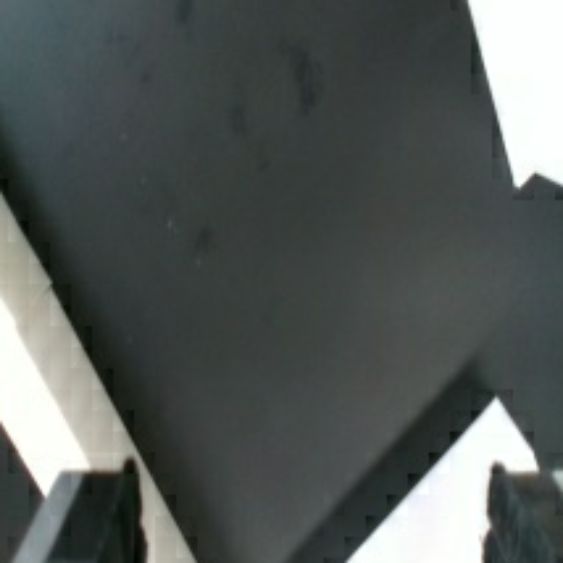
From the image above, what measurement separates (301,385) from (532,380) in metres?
0.116

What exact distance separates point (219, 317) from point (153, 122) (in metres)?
0.057

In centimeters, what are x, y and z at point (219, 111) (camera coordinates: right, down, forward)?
(-2.7, -4.1, 18.0)

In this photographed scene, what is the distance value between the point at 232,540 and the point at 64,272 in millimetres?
110

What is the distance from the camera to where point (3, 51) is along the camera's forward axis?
0.569ft

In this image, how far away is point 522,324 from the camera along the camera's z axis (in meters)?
0.202

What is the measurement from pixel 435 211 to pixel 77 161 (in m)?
0.160

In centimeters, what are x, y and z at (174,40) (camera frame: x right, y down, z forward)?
(-4.5, -5.7, 17.5)

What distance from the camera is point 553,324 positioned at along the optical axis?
203mm

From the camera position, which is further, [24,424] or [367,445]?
[367,445]

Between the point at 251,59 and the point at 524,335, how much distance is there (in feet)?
0.495

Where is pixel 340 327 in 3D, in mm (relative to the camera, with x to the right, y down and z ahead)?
(28, 12, 199)

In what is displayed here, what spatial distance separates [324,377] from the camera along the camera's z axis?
0.203 metres

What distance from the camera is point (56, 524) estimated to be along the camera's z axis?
0.073 m

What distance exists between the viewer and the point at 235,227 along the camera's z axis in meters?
0.189

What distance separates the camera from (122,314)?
19.4cm

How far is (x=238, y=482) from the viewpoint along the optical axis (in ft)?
0.691

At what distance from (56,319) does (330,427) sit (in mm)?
130

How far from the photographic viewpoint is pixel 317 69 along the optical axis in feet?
0.587
